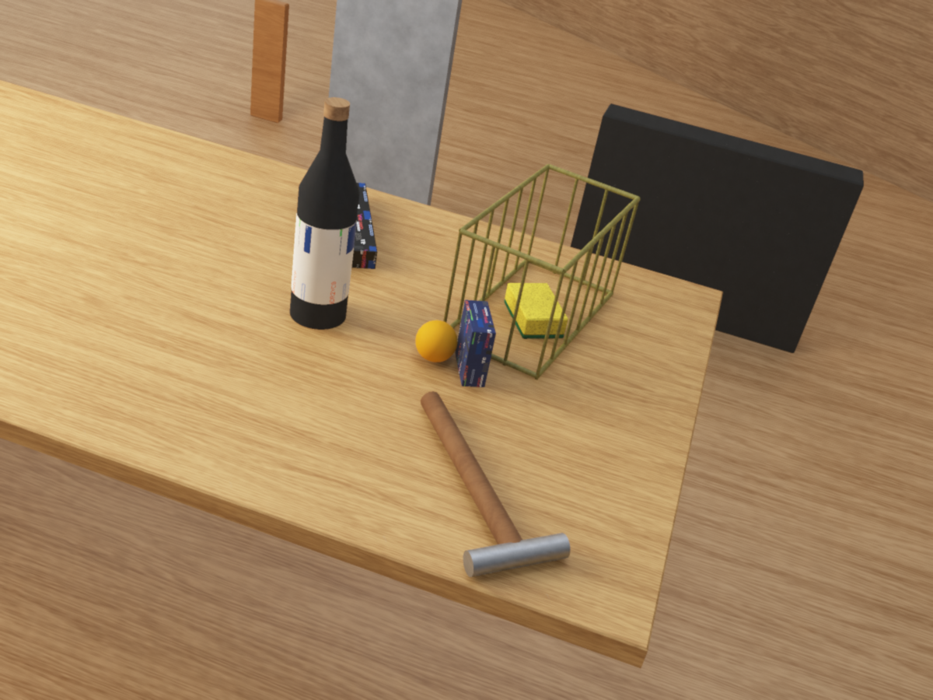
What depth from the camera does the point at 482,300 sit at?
1.309 metres

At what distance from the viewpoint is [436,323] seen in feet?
4.251

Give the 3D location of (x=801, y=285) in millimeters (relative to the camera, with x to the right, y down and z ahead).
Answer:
(893, -173, 2693)

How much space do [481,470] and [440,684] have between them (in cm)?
74.2

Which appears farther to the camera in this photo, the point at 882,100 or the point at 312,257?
the point at 882,100

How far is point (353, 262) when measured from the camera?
1477mm

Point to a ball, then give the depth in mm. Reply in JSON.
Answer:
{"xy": [436, 341], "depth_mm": 1285}

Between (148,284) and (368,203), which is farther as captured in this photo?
(368,203)

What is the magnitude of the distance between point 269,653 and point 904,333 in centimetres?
215.5

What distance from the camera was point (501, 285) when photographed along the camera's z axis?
1.500 meters

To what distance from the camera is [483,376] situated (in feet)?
4.200

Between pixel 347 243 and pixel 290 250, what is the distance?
9.37 inches

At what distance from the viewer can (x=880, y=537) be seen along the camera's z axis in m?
2.221

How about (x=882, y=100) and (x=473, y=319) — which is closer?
(x=473, y=319)

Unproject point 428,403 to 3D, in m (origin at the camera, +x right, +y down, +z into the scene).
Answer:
(-0.045, 0.064, 1.211)

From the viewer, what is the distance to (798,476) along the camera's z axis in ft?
7.725

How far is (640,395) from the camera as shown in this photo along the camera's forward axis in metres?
1.333

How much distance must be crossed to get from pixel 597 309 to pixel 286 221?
0.498 meters

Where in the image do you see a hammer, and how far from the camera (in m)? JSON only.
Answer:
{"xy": [489, 505], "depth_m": 1.078}
